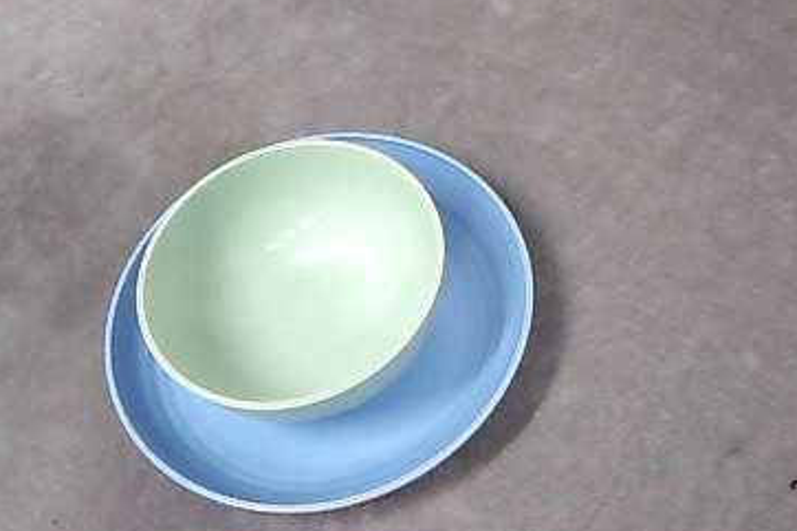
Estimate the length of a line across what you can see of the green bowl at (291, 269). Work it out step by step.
Actual size ≈ 13.2 cm
Opposite edges: (142, 265), (436, 287)
Size in the image = √((436 − 142)² + (287 − 265)²) = 295 px
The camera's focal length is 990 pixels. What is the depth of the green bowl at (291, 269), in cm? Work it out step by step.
Depth = focal length × actual size ÷ size in the image = 990 × 13.2 ÷ 295 = 44.3 cm
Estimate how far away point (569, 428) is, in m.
0.419
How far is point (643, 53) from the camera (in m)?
0.507
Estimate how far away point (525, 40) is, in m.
0.532
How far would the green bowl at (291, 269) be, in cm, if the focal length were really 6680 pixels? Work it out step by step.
Depth = focal length × actual size ÷ size in the image = 6680 × 13.2 ÷ 295 = 298.9 cm
